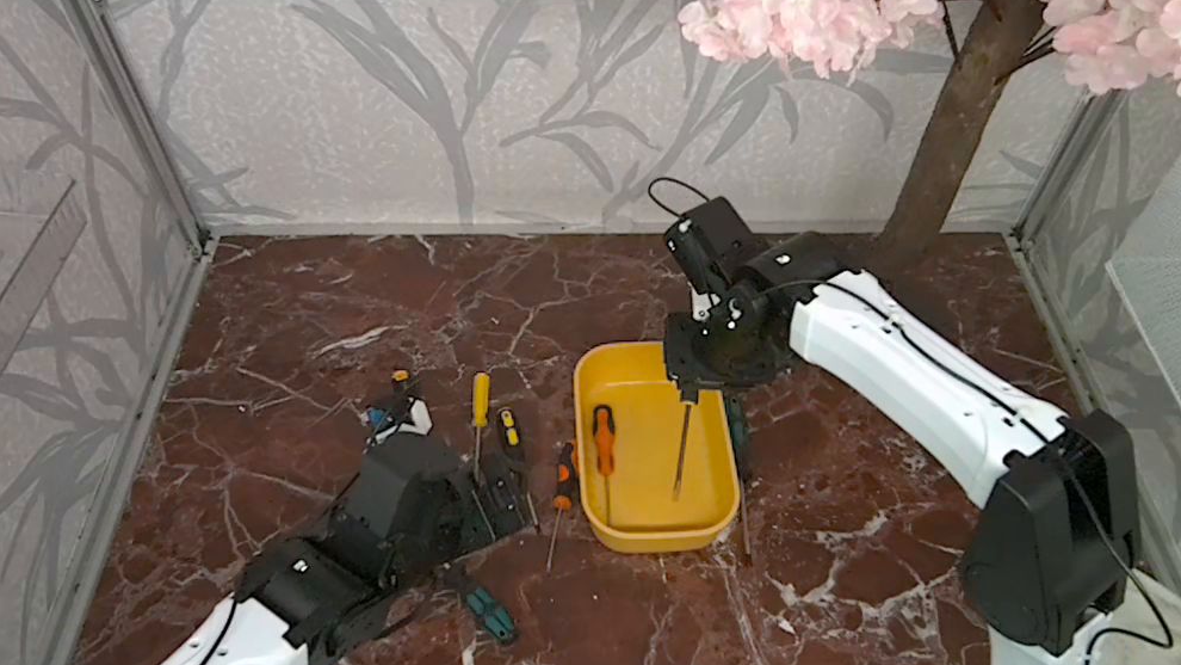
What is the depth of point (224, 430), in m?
1.034
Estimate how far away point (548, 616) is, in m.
0.890
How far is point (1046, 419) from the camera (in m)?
0.523
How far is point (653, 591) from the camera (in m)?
0.904
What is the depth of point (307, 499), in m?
0.973
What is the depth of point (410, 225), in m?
1.264
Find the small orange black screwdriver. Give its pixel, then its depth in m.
(567, 457), 0.985 m
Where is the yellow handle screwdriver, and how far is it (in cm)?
(481, 389), 104.7 cm
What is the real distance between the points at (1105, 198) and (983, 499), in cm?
76.8
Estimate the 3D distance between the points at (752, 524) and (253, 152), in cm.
79.3
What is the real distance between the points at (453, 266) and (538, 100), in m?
0.252
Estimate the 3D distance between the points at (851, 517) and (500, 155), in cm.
63.1
